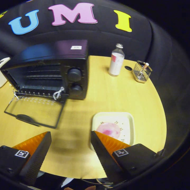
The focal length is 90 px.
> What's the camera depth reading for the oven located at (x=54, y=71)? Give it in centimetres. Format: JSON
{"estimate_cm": 35.9}
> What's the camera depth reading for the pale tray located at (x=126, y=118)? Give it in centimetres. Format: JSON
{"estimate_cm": 29.5}
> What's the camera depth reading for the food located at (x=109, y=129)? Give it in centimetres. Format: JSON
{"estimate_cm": 26.0}
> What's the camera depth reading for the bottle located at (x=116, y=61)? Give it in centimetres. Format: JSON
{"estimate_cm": 39.4}
